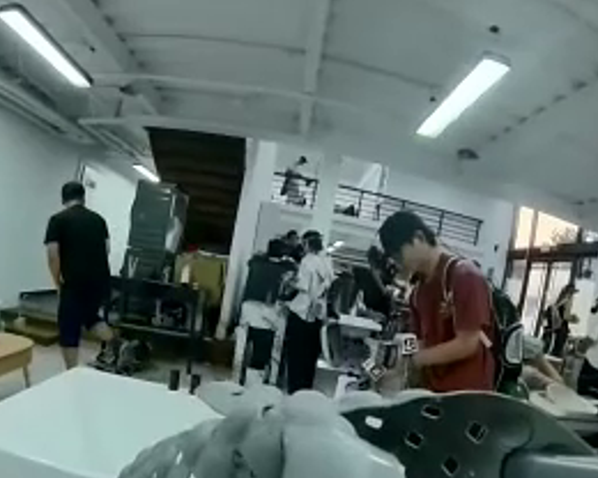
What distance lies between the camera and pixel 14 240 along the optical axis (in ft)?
12.14

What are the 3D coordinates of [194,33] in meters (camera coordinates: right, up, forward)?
(-0.808, 1.636, 2.611)

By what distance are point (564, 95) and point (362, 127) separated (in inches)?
79.25

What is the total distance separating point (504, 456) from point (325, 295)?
3.00m

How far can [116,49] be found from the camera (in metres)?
2.70

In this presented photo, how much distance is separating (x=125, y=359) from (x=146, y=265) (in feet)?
3.88

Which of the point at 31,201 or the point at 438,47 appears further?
the point at 31,201

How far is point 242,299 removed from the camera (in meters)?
4.08

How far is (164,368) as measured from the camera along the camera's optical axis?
310.2 centimetres

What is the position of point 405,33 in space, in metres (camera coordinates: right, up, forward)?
(0.690, 1.413, 2.220)

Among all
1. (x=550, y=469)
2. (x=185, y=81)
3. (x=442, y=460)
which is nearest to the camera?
(x=550, y=469)

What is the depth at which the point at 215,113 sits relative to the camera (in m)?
3.91

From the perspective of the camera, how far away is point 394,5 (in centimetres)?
199.6

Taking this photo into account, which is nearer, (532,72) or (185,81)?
(532,72)

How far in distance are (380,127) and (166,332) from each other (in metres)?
3.10

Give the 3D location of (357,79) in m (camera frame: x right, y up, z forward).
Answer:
(0.479, 1.369, 2.918)

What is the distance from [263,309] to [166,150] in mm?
2626

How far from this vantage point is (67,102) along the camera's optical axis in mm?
3774

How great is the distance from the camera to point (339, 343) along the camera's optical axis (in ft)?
9.81

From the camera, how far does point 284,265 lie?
4.00 meters

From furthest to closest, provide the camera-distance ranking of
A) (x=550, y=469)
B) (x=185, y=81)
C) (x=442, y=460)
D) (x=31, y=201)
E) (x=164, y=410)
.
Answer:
(x=31, y=201) > (x=185, y=81) > (x=164, y=410) > (x=442, y=460) > (x=550, y=469)

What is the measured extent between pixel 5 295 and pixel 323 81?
14.158 feet

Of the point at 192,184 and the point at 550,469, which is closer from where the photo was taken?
the point at 550,469
